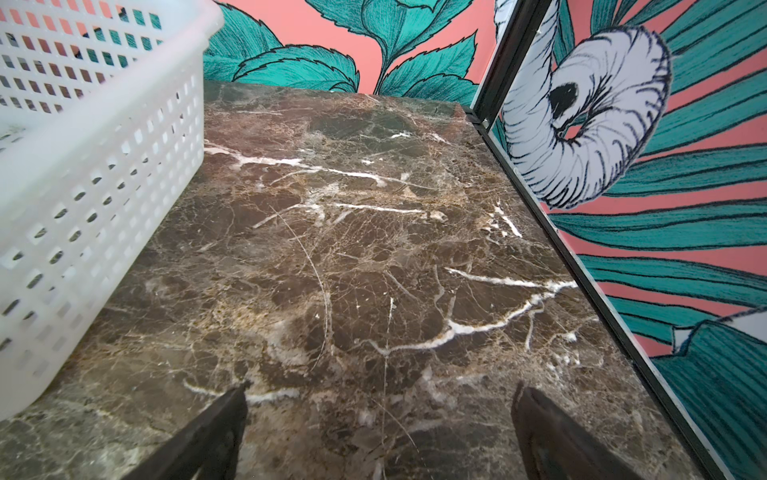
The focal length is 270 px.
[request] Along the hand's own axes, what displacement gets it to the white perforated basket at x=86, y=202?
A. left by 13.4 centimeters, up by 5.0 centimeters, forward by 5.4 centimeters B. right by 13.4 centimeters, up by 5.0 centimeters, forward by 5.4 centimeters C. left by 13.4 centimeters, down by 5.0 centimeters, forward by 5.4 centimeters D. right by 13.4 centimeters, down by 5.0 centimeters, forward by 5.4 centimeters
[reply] A.
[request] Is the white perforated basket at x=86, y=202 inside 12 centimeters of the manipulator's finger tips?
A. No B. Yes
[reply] A.
